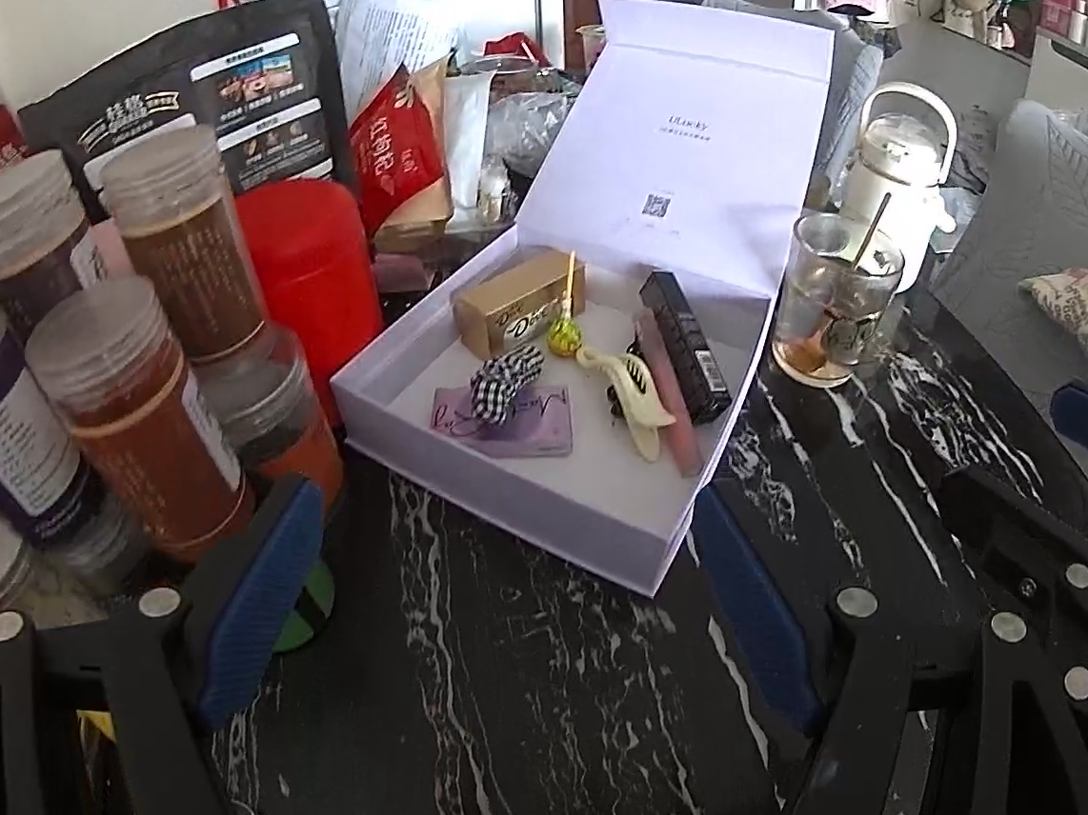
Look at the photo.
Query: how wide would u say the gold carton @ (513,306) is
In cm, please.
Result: About 5.4 centimeters
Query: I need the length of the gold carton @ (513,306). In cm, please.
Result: About 8.9 centimeters
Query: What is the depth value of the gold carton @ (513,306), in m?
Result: About 0.420 meters
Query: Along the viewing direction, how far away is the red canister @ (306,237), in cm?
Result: About 31.6 centimeters
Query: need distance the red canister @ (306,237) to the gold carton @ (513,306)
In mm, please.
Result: About 162 millimeters
